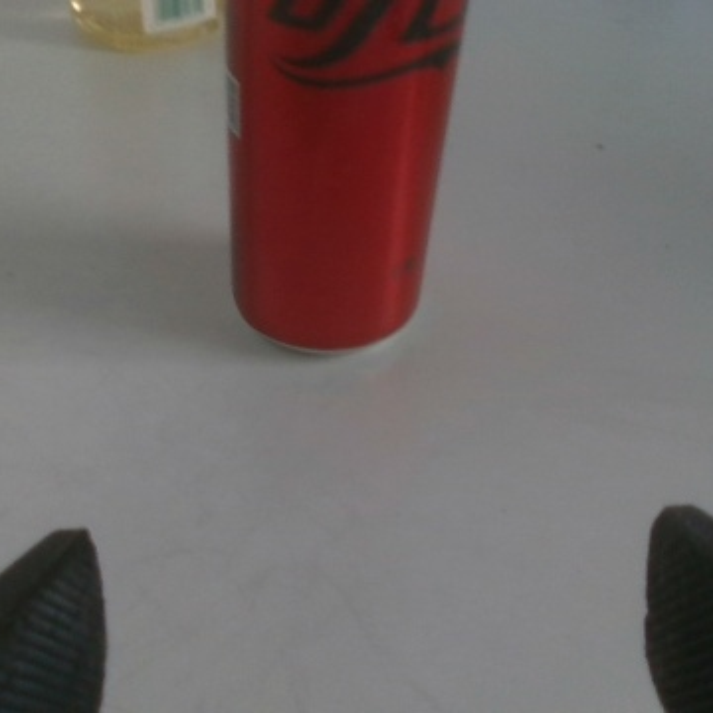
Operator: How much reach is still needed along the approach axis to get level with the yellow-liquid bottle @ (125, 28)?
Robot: 12.9 inches
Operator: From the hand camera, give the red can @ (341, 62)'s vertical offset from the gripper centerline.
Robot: 2.4 inches up
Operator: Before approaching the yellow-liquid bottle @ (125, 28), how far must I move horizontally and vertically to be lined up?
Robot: 4.1 inches left / 2.6 inches up
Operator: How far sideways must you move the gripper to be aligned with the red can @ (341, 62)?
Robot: 0.2 inches left
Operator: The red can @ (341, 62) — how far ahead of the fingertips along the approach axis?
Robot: 4.1 inches
